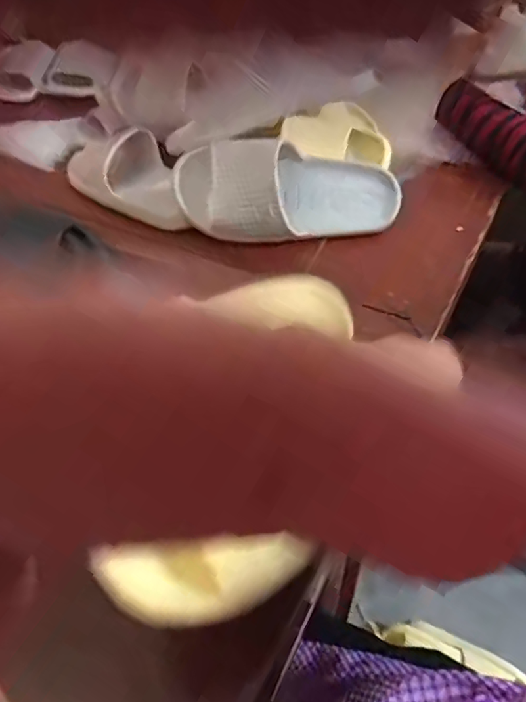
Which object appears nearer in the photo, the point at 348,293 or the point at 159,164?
the point at 348,293

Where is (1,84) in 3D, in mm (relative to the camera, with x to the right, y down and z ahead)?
(-502, -514, 984)

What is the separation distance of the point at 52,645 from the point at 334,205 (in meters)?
0.554

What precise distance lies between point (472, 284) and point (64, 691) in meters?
0.808

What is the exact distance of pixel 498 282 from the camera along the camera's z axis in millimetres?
857

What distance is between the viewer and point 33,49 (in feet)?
3.227

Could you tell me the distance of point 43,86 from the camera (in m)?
0.980

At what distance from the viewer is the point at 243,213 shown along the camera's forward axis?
22.47 inches

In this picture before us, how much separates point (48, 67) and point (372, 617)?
4.246 feet

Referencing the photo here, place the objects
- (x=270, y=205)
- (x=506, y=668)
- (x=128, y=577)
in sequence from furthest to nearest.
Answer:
1. (x=506, y=668)
2. (x=270, y=205)
3. (x=128, y=577)

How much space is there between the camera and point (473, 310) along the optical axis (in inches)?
36.08

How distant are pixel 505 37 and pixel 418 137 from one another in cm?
20.2

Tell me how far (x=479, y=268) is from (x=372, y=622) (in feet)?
2.504

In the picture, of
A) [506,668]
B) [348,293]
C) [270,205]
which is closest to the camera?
[270,205]

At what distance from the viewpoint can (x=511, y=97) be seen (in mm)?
918

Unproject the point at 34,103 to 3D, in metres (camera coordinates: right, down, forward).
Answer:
(-0.434, -0.472, 0.973)

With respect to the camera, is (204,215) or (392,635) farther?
(392,635)

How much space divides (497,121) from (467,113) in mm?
46

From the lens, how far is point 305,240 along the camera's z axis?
612 mm

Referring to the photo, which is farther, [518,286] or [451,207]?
[518,286]

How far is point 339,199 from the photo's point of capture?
0.615m

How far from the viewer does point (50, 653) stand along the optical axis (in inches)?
19.19

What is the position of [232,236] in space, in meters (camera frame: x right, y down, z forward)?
(-0.036, -0.135, 0.596)
